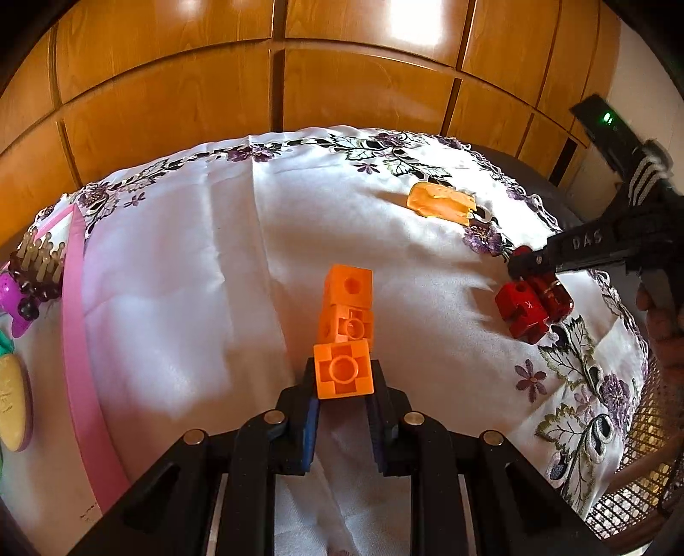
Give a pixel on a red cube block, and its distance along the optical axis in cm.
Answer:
(522,310), 14.9 cm

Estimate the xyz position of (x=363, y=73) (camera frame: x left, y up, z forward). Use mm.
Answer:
(-42, 405, 341)

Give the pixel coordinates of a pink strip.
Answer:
(78, 342)

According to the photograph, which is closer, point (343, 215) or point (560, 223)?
point (343, 215)

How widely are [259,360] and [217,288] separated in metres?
0.06

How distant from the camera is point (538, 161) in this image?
2.247 feet

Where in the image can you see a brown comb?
(38, 265)

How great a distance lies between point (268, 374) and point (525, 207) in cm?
38.3

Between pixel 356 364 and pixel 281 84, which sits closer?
pixel 356 364

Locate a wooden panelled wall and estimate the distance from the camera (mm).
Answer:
[299,86], 329 mm

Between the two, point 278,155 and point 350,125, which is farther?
point 350,125

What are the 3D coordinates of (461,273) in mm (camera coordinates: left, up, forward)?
(-92, 19, 183)

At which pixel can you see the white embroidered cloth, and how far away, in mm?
[179, 300], 137 mm

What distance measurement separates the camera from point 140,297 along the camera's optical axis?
13.3 centimetres

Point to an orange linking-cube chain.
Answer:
[346, 317]

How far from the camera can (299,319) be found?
0.463 feet

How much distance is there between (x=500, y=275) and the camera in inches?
7.42

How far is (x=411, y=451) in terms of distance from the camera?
68 millimetres

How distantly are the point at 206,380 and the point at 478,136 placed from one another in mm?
767

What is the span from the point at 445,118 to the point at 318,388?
2.095ft

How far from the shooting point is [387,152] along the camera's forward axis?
319mm

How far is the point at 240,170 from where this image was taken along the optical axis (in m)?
0.24

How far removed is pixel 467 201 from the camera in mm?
218
